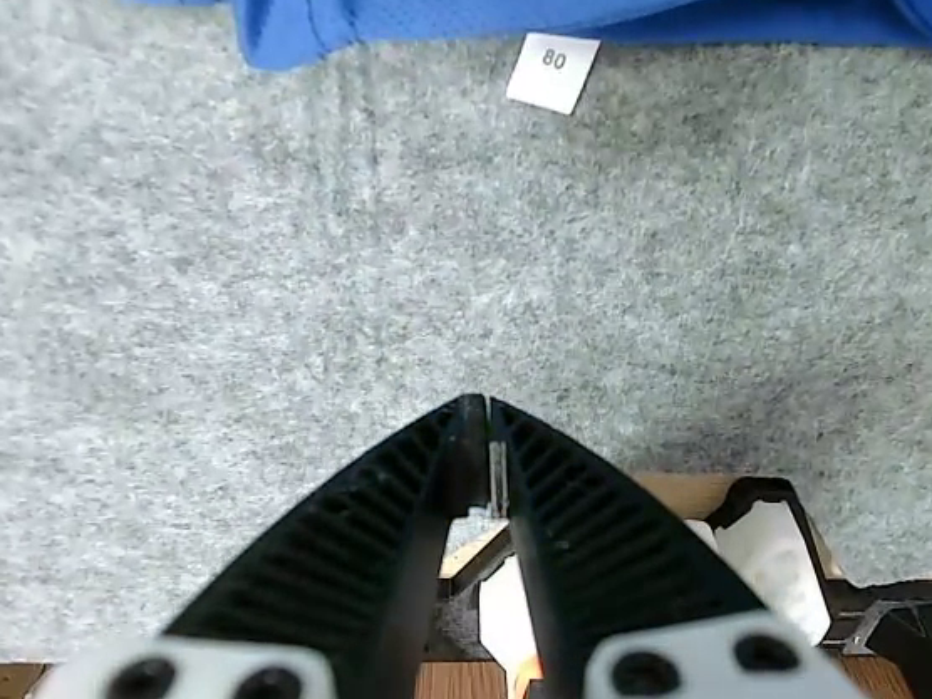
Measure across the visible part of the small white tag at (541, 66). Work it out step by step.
Actual span ≈ 1.4 cm
Edges: (516, 59), (585, 79)
Span in the image = √((585 − 516)² + (79 − 59)²) = 72 px
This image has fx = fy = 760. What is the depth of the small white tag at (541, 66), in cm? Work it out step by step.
Distance from the camera = focal length × actual span ÷ span in the image = 760 × 1.4 ÷ 72 = 14.8 cm
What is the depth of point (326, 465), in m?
0.206
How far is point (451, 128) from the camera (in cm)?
15.6
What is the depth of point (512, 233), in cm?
17.0
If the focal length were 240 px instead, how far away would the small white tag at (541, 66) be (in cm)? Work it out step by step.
Distance from the camera = focal length × actual span ÷ span in the image = 240 × 1.4 ÷ 72 = 4.7 cm
